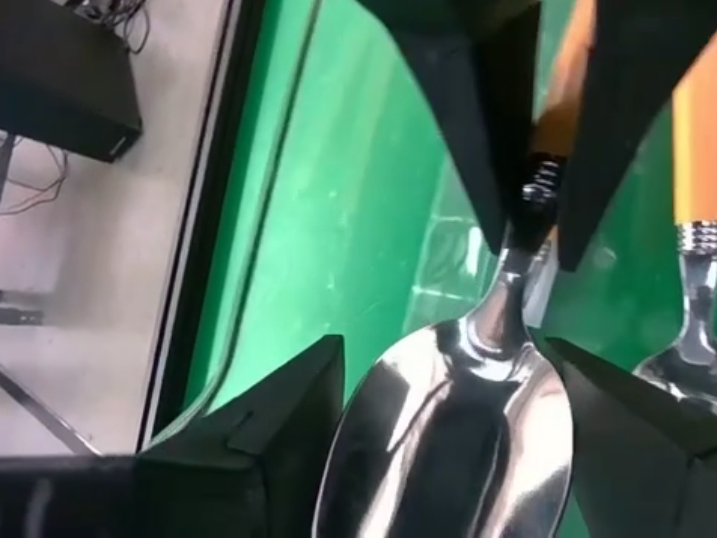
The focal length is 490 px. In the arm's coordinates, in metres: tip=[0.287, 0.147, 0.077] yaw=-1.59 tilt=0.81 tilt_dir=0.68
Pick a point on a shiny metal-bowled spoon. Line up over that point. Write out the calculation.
Shiny metal-bowled spoon: at (693, 371)
Spot straight below the gripper: (444, 356)
Error right in the picture ≈ 0.043 m
Error up in the picture ≈ -0.003 m
Picture right, in the arm's axes = (cos(yaw), sin(yaw)) = (cos(-1.59), sin(-1.59)) = (-0.019, -1.000)
Picture up, in the arm's axes = (-sin(yaw), cos(yaw)) = (1.000, -0.019)
Move = error right × picture right + error up × picture up = 0.043 × (-0.019, -1.000) + (-0.003) × (1.000, -0.019) = (-0.004, -0.043) m
Target = tip + move = (0.287, 0.147) + (-0.004, -0.043) = (0.283, 0.104) m
Distance to move = √((-0.004)² + (-0.043)²) = 0.043 m
Lined up before moving (within 0.02 m)? 0.043 ≥ 0.02, so no
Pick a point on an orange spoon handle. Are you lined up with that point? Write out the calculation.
Orange spoon handle: at (704, 95)
Spot straight below the gripper: (444, 356)
Error right in the picture ≈ 0.057 m
Error up in the picture ≈ 0.080 m
Picture right, in the arm's axes = (cos(yaw), sin(yaw)) = (cos(-1.59), sin(-1.59)) = (-0.019, -1.000)
Picture up, in the arm's axes = (-sin(yaw), cos(yaw)) = (1.000, -0.019)
Move = error right × picture right + error up × picture up = 0.057 × (-0.019, -1.000) + 0.080 × (1.000, -0.019) = (0.079, -0.059) m
Target = tip + move = (0.287, 0.147) + (0.079, -0.059) = (0.366, 0.088) m
Distance to move = √(0.079² + (-0.059)²) = 0.099 m
Lined up (within 0.02 m)? 0.099 ≥ 0.02, so no
